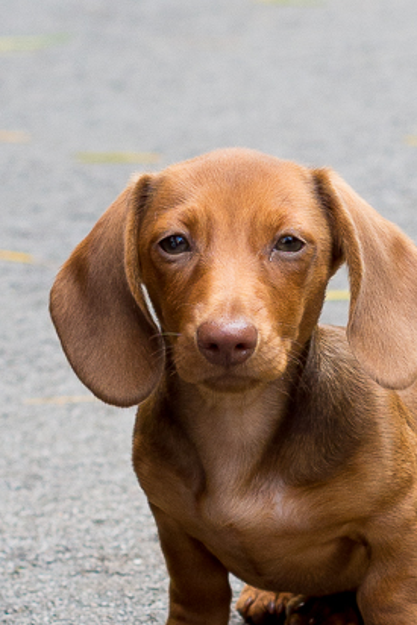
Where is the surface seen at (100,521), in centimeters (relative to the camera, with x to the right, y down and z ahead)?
(-19, 37, 316)

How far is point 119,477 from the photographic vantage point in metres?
3.31

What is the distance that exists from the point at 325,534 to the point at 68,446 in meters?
1.01

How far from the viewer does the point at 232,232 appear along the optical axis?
236cm

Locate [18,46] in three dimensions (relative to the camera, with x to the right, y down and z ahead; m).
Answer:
(-0.63, -0.88, 5.87)

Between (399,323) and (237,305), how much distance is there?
281 millimetres

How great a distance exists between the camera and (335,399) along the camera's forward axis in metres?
2.52

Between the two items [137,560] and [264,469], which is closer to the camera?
[264,469]

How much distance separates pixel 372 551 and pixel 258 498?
7.5 inches

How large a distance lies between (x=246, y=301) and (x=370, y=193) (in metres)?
2.33

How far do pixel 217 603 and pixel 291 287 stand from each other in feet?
1.84

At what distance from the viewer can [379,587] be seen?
2554 mm

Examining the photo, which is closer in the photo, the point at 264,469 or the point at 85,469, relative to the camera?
the point at 264,469

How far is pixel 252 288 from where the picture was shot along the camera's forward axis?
2.31m

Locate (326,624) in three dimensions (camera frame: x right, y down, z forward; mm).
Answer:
(186, 488, 2786)

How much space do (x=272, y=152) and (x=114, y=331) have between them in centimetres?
242

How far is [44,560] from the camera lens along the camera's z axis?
9.95ft

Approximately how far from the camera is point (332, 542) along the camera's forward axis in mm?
2543

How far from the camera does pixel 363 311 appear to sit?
2.41m

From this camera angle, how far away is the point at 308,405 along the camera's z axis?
2.52 m
